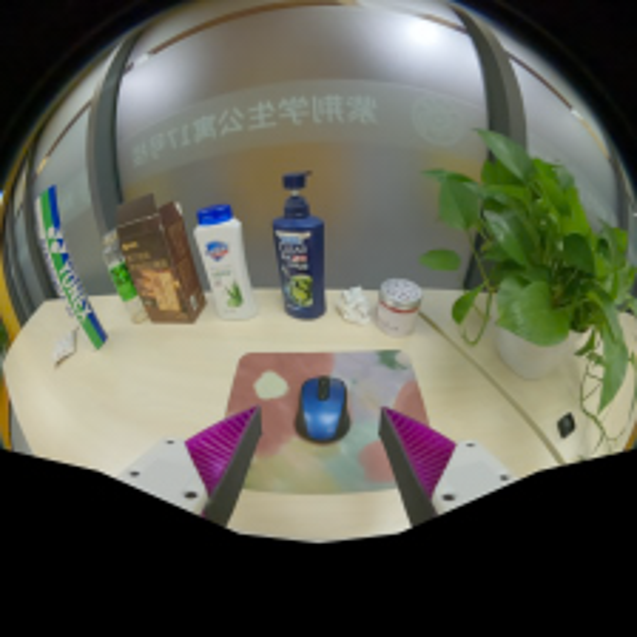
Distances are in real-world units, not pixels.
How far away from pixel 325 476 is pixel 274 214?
499 mm

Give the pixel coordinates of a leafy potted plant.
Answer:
[536,251]

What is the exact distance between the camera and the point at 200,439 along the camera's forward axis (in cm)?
10.5

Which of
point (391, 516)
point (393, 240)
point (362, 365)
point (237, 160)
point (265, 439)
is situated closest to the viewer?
point (391, 516)

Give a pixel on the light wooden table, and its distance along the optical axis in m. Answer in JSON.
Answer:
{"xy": [143, 385], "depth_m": 0.319}

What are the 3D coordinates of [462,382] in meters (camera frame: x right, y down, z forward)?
(0.211, 0.095, 0.314)

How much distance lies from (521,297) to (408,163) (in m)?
0.388

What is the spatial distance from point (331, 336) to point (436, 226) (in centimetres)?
35.7

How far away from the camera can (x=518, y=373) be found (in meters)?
0.300

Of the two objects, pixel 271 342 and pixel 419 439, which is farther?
pixel 271 342

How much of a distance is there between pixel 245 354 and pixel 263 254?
0.962ft

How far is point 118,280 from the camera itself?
0.373 m

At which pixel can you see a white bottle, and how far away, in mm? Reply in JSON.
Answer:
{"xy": [217, 257], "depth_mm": 360}

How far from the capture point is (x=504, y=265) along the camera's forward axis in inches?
10.05

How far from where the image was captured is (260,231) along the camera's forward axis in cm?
53.8

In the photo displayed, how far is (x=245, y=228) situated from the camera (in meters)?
0.535

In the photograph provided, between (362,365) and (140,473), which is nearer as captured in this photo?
(140,473)

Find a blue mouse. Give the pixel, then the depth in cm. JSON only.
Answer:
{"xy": [322, 408], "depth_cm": 26.1}

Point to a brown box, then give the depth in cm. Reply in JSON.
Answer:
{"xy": [154, 254], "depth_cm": 34.0}

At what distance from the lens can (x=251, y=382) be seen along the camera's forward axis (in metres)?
0.329

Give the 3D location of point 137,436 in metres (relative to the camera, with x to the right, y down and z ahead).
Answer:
(-0.256, 0.168, 0.248)

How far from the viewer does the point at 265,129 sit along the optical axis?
1.261ft

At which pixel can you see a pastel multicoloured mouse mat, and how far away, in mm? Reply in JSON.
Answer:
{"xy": [319, 450], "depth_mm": 252}
